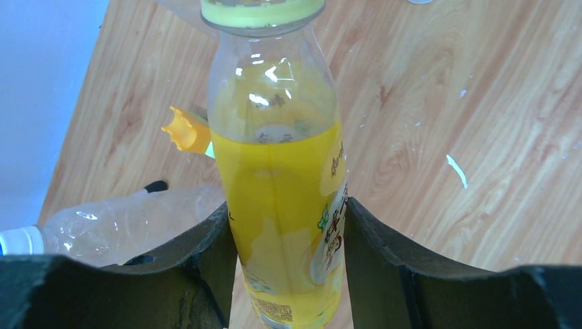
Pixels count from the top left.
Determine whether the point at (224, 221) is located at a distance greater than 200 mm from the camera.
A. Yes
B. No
B. No

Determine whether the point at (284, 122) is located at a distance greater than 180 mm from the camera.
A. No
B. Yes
A. No

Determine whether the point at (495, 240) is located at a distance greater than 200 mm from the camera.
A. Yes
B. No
A. Yes

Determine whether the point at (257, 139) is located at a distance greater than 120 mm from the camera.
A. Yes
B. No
B. No

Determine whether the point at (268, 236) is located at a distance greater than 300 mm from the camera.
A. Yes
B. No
B. No

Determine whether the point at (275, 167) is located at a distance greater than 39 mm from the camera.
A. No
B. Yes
B. Yes

